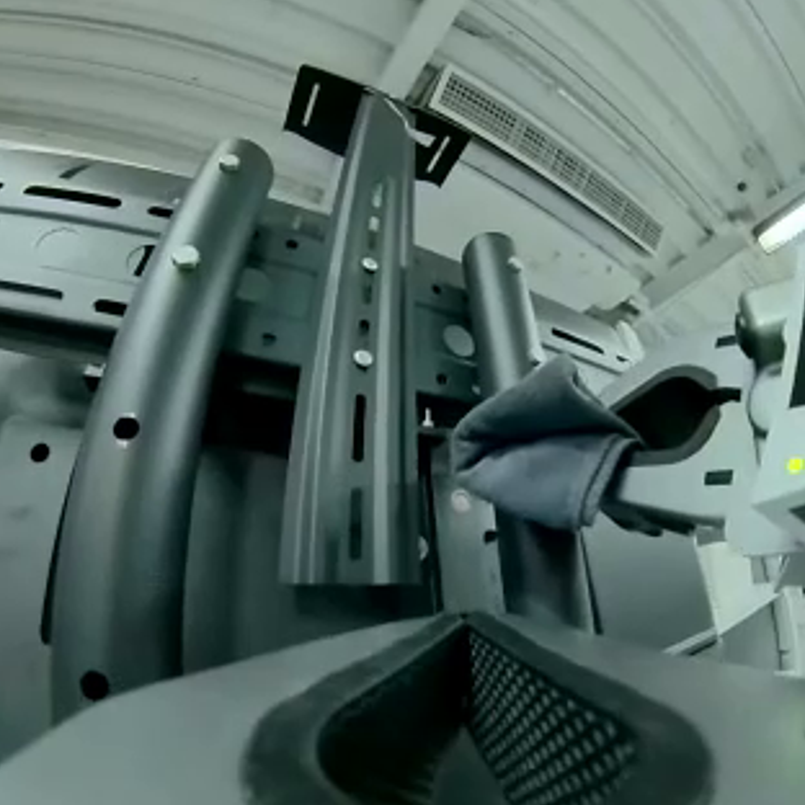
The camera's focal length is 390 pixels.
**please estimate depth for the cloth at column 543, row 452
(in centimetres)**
Approx. 17.2 centimetres

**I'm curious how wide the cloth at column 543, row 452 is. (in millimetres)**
Approx. 67 millimetres

